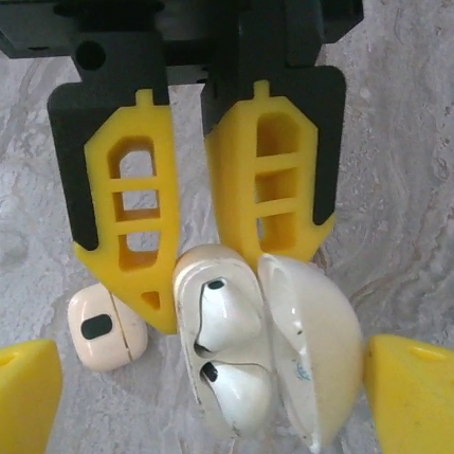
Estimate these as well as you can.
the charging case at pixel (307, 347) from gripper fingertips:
23 millimeters
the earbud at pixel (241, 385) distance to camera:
93 millimeters
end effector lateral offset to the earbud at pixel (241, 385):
right by 7 millimeters
